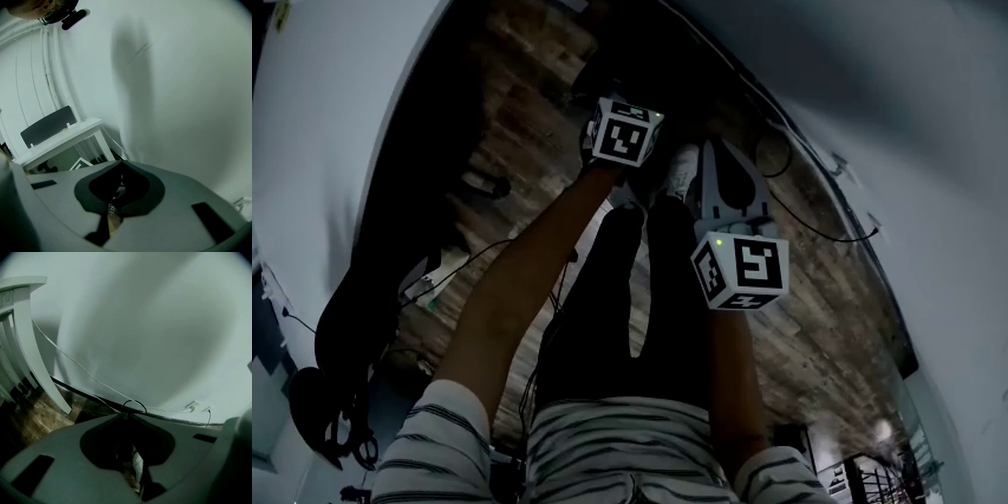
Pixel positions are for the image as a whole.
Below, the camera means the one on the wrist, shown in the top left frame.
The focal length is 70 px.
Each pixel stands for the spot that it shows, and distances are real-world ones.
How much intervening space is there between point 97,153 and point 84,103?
2.641 ft

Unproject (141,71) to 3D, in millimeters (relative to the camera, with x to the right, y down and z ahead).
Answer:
(58, -199, 235)

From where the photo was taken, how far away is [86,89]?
0.812 metres

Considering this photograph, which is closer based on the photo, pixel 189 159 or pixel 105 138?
pixel 189 159

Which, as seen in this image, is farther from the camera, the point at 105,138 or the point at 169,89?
the point at 105,138

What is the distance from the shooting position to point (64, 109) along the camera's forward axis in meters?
0.737

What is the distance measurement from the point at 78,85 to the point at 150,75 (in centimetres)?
111.1

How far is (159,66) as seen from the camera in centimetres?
18.1

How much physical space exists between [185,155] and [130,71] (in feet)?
1.370

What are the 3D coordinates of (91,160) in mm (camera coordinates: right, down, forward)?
(-566, 573, 1116)

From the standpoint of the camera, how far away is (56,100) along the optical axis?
0.712 m

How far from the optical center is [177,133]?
250 millimetres

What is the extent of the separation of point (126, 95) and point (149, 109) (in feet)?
0.463

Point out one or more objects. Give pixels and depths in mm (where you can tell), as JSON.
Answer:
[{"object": "dark panel", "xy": [48, 126]}, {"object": "white table", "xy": [63, 139], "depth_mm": 347}]

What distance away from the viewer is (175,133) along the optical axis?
10.15 inches

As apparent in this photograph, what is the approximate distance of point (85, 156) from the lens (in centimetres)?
99.1

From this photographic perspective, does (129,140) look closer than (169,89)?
No

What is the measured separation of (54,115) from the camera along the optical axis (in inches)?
26.79
